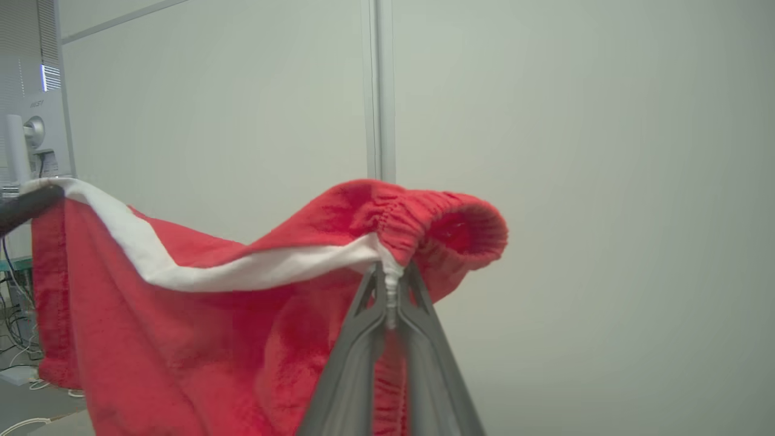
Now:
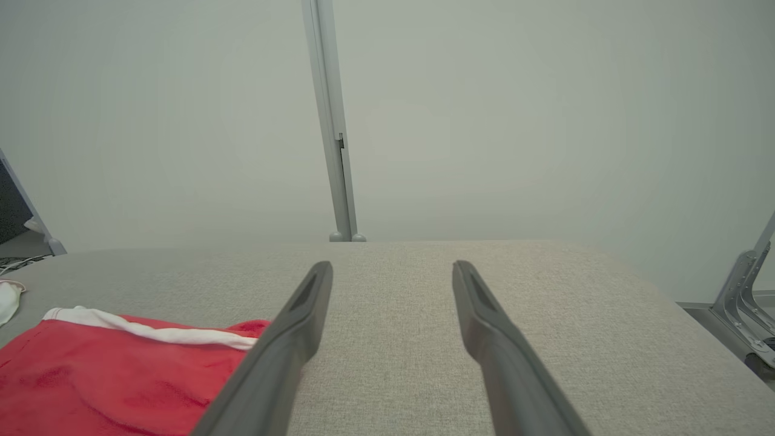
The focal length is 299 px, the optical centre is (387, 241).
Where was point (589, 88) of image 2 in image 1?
[693, 299]
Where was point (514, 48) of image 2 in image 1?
[592, 250]
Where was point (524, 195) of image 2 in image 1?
[615, 413]
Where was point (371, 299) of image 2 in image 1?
out of view
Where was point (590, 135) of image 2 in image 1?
[700, 352]
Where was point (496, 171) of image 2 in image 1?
[576, 379]
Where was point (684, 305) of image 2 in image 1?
out of view
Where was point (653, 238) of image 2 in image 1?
out of view
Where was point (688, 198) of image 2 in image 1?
out of view
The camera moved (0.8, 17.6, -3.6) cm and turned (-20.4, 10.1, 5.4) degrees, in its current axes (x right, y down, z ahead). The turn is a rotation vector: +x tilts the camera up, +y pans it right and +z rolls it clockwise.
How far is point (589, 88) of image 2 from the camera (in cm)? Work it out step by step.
Same point in image 1: (693, 299)
Lens distortion: too large to triangulate
Depth by eye ≈ 58.9 cm
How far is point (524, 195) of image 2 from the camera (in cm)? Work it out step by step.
Same point in image 1: (615, 413)
Lens distortion: too large to triangulate
Depth by eye ≈ 71.0 cm
